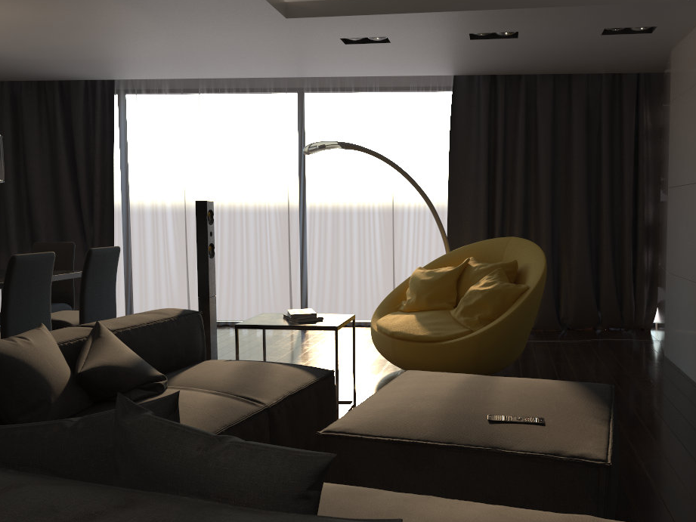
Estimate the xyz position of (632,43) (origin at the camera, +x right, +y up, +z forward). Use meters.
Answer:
(2.20, 1.69, 4.95)

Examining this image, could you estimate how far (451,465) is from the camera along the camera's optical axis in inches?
89.5

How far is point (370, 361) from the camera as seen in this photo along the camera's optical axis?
17.6ft

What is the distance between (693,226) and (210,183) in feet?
15.5

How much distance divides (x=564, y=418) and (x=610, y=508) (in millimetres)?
391

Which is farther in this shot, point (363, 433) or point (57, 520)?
point (363, 433)

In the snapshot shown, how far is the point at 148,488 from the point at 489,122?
224 inches

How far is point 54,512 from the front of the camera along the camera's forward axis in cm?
117

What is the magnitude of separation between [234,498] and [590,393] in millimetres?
1977

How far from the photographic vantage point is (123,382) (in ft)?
9.00

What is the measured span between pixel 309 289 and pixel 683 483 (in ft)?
15.6

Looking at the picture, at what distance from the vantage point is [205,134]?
7.12 metres

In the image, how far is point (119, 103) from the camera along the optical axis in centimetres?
719

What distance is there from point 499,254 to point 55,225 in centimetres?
474

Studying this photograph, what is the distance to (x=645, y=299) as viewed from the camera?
6323mm

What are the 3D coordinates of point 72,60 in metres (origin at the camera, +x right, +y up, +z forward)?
(-2.34, 1.71, 5.95)

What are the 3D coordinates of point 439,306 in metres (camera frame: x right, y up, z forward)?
(0.68, -0.34, 4.91)

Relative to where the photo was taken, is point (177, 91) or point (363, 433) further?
point (177, 91)

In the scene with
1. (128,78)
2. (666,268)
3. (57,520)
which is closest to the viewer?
(57,520)

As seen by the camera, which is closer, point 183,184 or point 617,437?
point 617,437

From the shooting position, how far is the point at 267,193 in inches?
277

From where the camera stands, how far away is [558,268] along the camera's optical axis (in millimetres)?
6515

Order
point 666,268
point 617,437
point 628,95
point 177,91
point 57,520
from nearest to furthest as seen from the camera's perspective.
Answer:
point 57,520, point 617,437, point 666,268, point 628,95, point 177,91
